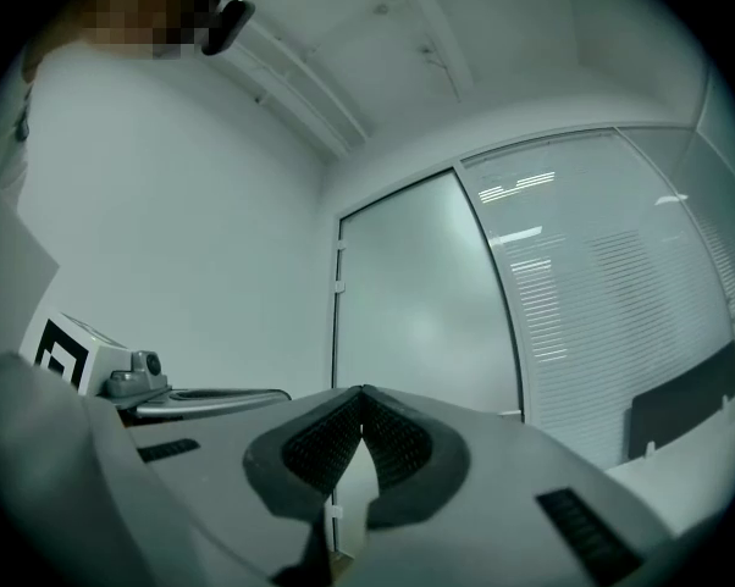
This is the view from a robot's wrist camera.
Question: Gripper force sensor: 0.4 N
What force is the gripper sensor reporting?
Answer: The gripper force sensor reports 0.4 N.

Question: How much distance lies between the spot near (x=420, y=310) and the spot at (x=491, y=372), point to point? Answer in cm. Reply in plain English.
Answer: Measured in 3D, the distance from the spot near (x=420, y=310) to the spot at (x=491, y=372) is 40.0 centimetres.

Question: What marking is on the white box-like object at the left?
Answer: It has a bold black square marking, like a printed marker tag.

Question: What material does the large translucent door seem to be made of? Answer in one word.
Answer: Glass

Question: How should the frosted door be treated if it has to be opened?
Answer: Gently, without banging it

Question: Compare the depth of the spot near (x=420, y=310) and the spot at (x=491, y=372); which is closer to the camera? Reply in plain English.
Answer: In this photo, of the spot near (x=420, y=310) and the spot at (x=491, y=372), the one closer to the camera is the spot at (x=491, y=372).

